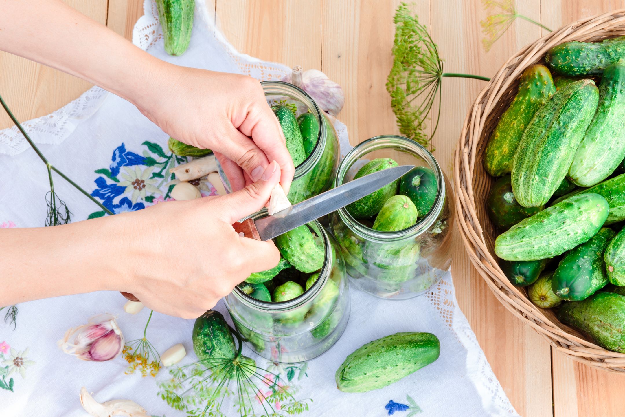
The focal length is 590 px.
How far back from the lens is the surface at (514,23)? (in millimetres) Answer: 579 millimetres
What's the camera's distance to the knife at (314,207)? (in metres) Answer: 0.411 metres
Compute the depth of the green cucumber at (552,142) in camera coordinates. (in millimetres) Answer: 442 millimetres
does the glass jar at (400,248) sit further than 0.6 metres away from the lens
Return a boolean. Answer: false
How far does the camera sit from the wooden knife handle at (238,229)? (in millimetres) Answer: 414 millimetres
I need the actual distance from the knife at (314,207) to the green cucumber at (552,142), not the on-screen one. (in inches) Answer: 7.3 inches
